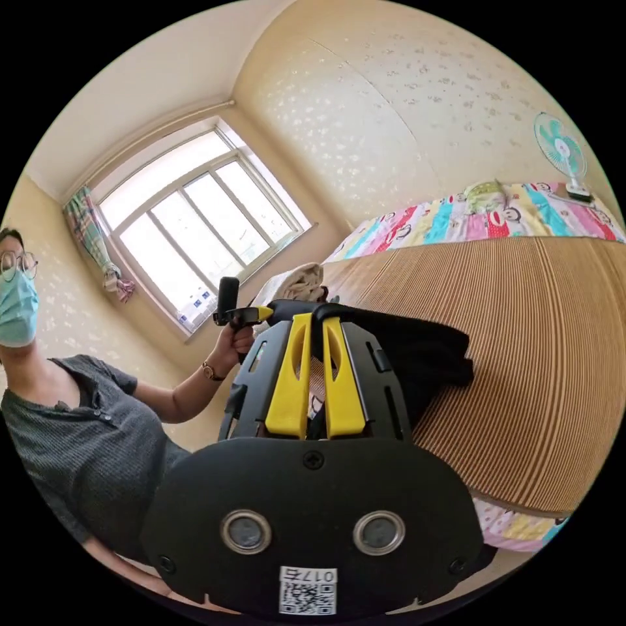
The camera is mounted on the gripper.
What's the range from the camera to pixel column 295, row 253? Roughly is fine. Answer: 166 cm
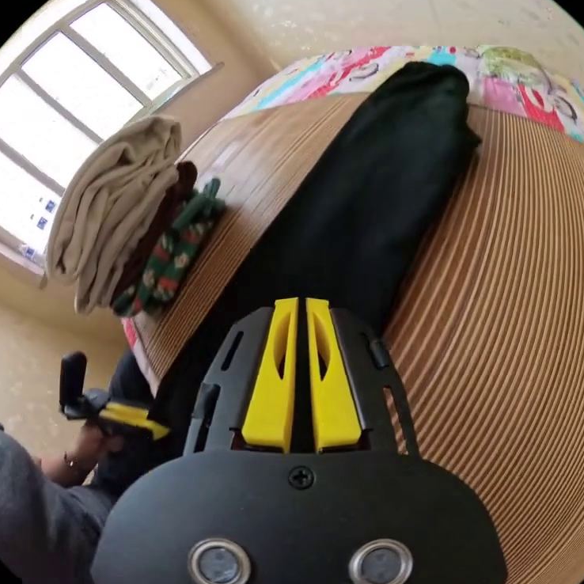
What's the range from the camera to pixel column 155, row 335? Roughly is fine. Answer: 31 cm
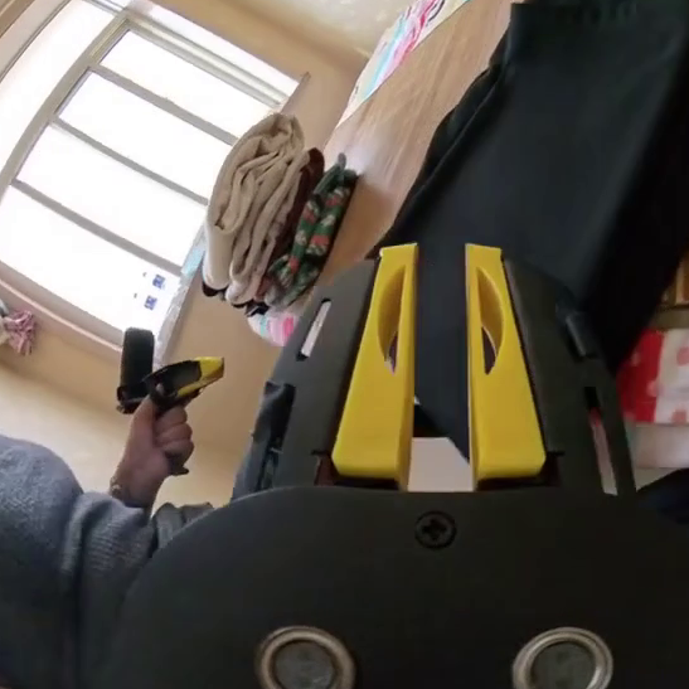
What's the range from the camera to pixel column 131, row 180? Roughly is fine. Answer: 150 cm
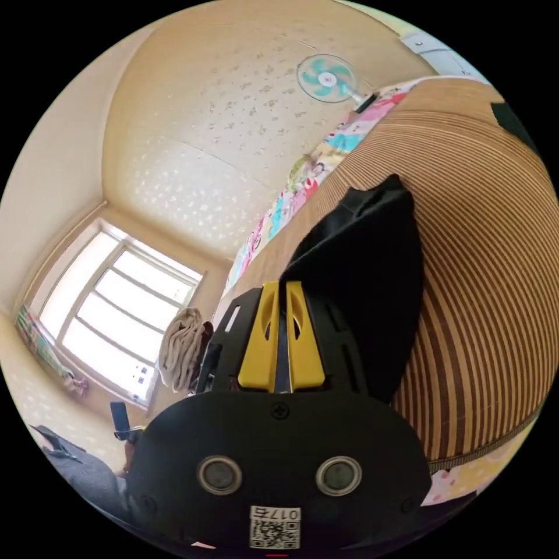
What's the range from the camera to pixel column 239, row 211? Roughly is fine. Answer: 137 cm
